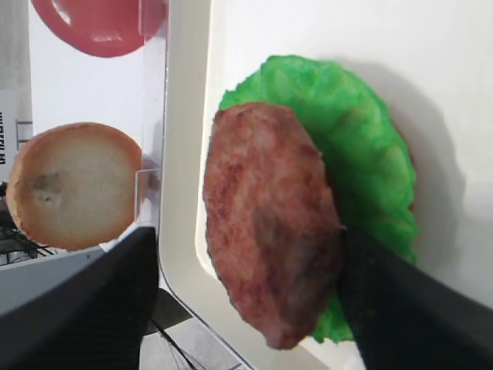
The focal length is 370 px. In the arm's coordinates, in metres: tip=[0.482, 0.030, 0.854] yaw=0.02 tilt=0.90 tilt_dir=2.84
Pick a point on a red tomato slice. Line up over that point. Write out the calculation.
Red tomato slice: pixel (100, 27)
Spot straight below the gripper: (259, 246)
Gap right in the image ≈ -0.163 m
Gap up in the image ≈ 0.101 m
Image right, in the arm's axes = (cos(yaw), sin(yaw)) = (cos(0.02), sin(0.02)) = (1.000, 0.020)
Image up, in the arm's axes = (-sin(yaw), cos(yaw)) = (-0.020, 1.000)
Move = gap right × image right + gap up × image up = -0.163 × (1.000, 0.020) + 0.101 × (-0.020, 1.000) = (-0.165, 0.098) m
Target = tip + move = (0.482, 0.030) + (-0.165, 0.098) = (0.317, 0.128) m
Distance to move = √((-0.165)² + 0.098²) = 0.192 m
Lined up before the move (within 0.02 m)? 0.192 ≥ 0.02, so no
